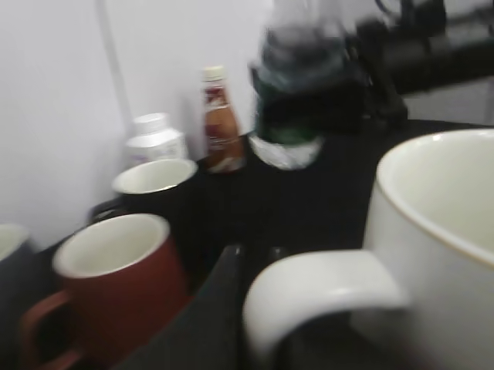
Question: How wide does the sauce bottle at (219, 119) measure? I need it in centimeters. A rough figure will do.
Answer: 5 cm.

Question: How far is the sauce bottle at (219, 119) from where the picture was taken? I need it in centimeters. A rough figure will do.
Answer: 58 cm.

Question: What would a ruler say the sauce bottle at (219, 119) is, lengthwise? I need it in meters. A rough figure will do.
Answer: 0.16 m.

